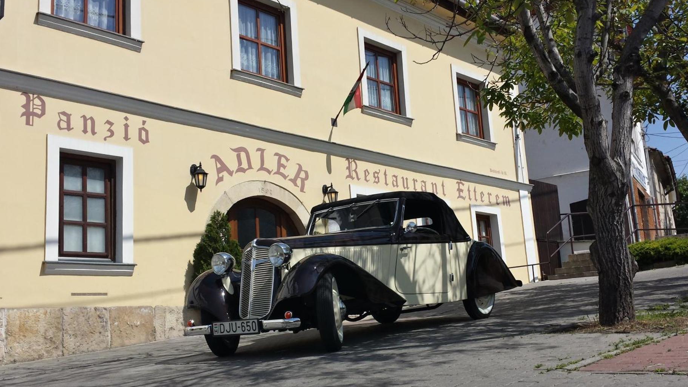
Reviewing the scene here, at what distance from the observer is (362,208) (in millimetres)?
8311

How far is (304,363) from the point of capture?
5848 millimetres

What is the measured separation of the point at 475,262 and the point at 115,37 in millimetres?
5824

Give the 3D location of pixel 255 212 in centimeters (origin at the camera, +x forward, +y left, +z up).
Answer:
(1157, 146, -32)

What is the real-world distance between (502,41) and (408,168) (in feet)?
14.3

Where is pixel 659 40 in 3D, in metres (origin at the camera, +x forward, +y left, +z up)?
(9.86, -4.44, 2.16)

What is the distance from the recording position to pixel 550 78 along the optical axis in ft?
24.0

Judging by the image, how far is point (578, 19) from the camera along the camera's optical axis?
7042 millimetres

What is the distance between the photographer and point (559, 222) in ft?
63.3

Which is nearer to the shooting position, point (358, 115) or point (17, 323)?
point (17, 323)

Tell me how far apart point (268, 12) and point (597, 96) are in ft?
22.6

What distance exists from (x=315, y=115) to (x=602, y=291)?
692 cm

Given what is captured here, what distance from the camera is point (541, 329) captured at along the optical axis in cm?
708

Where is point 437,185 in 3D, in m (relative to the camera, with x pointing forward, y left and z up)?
(15.00, -2.00, 0.17)

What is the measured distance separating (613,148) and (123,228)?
6231mm

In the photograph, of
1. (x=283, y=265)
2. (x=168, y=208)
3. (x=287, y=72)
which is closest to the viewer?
(x=283, y=265)

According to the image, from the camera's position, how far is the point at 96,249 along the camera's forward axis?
9334 mm

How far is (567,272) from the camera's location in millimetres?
16811

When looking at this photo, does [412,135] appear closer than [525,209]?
Yes

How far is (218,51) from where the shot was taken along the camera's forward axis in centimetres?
1122

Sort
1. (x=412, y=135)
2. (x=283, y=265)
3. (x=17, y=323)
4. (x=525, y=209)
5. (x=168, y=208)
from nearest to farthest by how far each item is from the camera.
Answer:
(x=283, y=265)
(x=17, y=323)
(x=168, y=208)
(x=412, y=135)
(x=525, y=209)

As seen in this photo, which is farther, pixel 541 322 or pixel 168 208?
pixel 168 208

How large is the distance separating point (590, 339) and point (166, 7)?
7803mm
